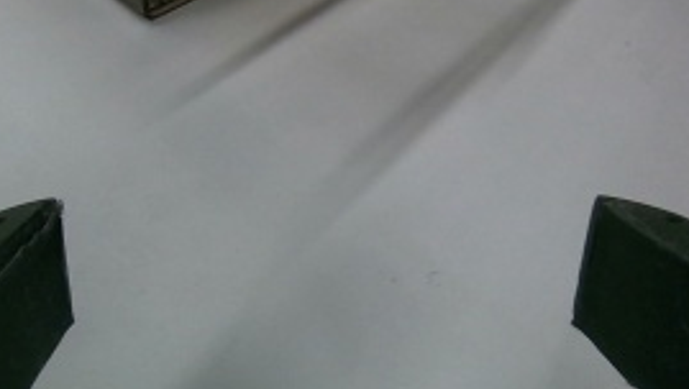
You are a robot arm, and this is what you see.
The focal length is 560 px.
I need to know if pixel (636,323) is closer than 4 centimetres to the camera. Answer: No
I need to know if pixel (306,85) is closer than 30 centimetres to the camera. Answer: Yes
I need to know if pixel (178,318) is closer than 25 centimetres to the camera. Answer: Yes
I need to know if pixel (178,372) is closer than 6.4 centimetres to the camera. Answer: No
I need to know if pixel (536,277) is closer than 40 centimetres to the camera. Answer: Yes
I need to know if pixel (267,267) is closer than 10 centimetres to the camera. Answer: No
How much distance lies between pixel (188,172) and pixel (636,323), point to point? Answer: Approx. 13.3 centimetres
